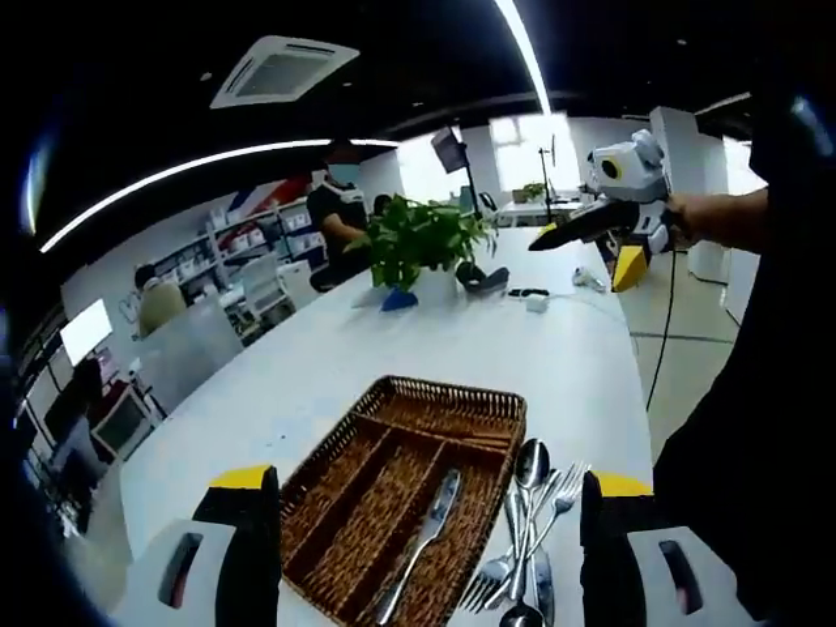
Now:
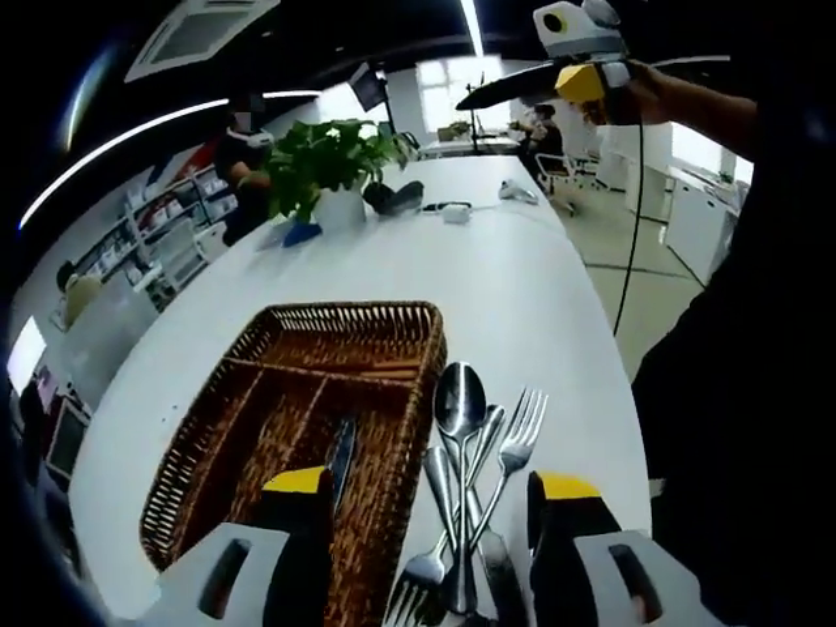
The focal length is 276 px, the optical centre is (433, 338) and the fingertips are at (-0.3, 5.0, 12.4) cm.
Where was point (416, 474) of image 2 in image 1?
[498, 509]
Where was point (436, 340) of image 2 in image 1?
[522, 422]
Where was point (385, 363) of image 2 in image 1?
[482, 433]
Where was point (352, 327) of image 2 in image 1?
[457, 403]
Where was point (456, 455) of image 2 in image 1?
[525, 499]
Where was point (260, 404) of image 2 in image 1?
[383, 452]
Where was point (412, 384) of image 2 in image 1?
[506, 452]
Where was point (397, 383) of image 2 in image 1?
[496, 450]
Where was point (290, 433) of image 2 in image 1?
[407, 475]
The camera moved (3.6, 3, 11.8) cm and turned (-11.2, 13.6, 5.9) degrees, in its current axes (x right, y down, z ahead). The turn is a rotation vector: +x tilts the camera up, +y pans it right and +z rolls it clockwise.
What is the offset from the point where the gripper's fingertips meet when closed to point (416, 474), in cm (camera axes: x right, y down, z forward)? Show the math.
In image 1: (498, 509)
Lens distortion: too large to triangulate
Depth ≈ 18.8 cm
Right of the camera ≈ -1.3 cm
Down from the camera ≈ 10.1 cm
From the fingertips = (right, down, depth) − fingertips = (-1.3, 10.1, 18.8) − (-0.3, 5.0, 12.4) = (-1.0, 5.1, 6.4) cm
Is that point where the fingertips would close? no
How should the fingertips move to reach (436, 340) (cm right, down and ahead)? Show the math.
In image 1: (522, 422)
Lens distortion: too large to triangulate
Depth ≈ 24.4 cm
Right of the camera = (x − centre x) × depth ÷ focal length = (436 − 433) × 24.4 ÷ 276 = 0.3 cm
Down from the camera = (y − centre y) × depth ÷ focal length = (340 − 338) × 24.4 ÷ 276 = 0.2 cm
From the fingertips = (right, down, depth) − fingertips = (0.3, 0.2, 24.4) − (-0.3, 5.0, 12.4) = (0.6, -4.8, 12.0) cm
Is that point where the fingertips would close? no
